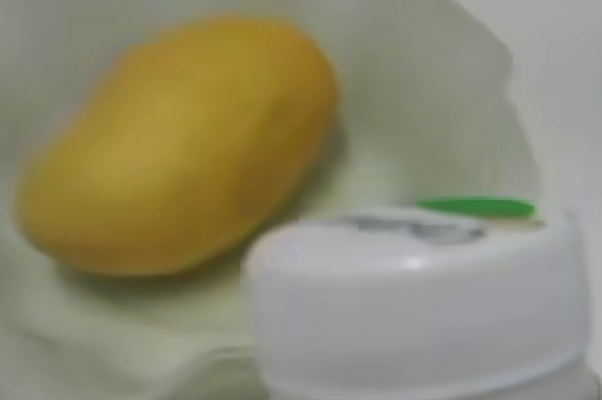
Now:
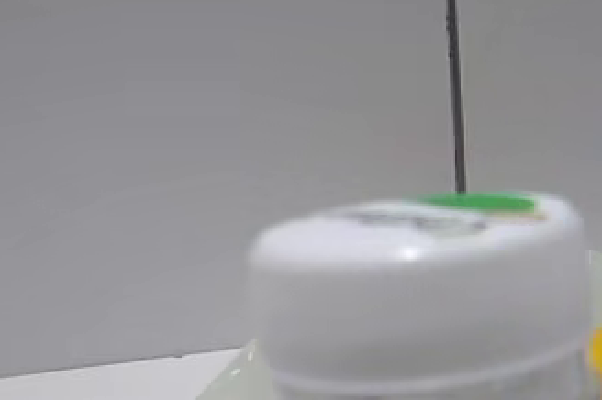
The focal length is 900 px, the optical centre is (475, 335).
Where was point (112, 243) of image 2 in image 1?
out of view
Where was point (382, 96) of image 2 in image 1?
out of view
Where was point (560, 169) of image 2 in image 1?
out of view
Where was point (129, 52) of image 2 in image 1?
out of view
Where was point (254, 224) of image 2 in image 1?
out of view
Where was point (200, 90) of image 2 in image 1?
out of view
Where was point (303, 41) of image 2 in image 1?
out of view
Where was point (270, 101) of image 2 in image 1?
out of view
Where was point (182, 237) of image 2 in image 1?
out of view
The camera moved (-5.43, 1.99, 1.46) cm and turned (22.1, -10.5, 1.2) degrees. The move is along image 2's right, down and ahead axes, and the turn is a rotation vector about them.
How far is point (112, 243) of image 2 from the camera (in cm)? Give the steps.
In image 1: out of view, so can't triangulate
Depth ~ 38.9 cm
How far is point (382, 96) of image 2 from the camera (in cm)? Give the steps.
In image 1: out of view, so can't triangulate
Depth ~ 38.5 cm
